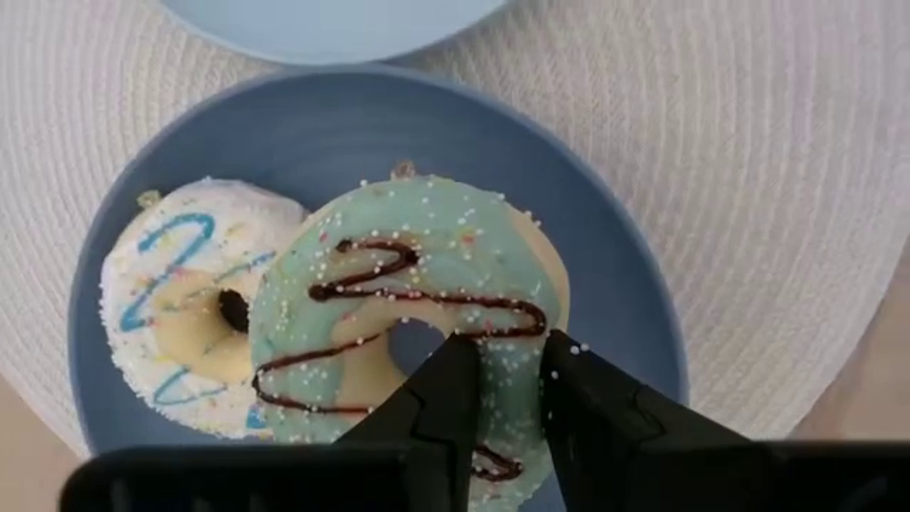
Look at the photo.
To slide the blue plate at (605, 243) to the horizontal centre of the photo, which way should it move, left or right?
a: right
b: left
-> b
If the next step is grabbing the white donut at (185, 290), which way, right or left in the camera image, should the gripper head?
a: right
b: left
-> b
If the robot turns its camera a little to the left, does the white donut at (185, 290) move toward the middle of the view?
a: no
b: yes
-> b
